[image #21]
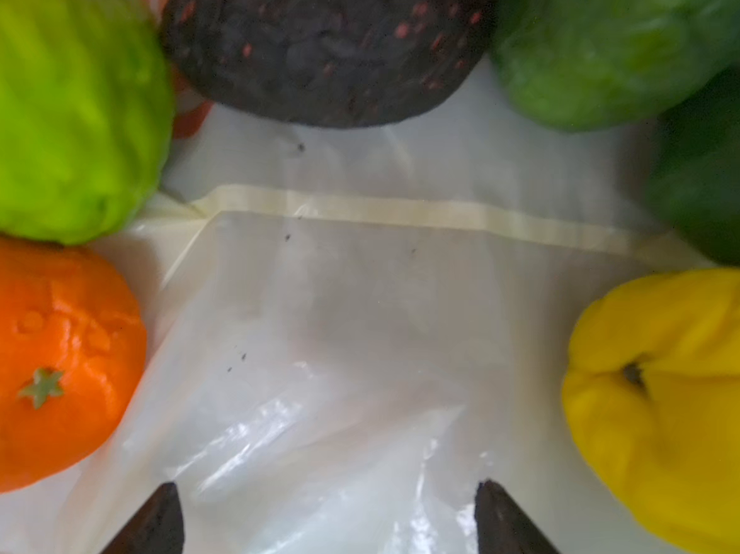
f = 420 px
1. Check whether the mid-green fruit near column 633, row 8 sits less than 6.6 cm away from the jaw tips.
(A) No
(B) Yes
A
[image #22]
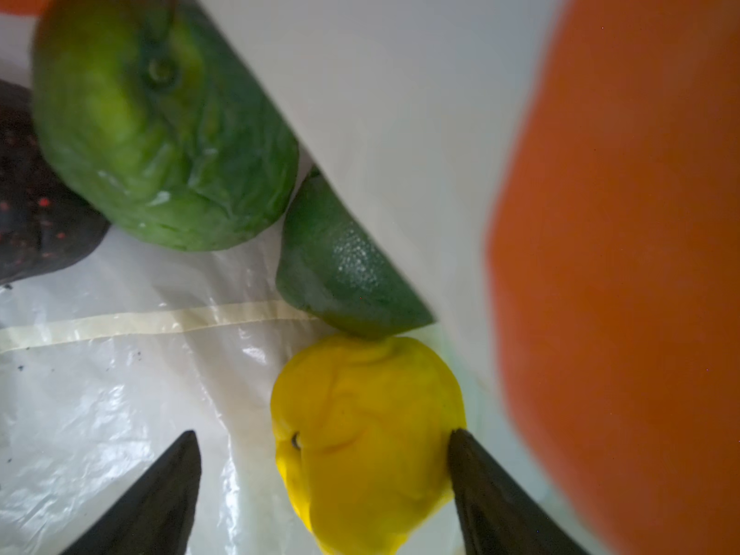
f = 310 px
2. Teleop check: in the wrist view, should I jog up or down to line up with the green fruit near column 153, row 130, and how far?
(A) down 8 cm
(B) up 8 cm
B
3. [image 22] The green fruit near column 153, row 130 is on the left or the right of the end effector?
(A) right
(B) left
B
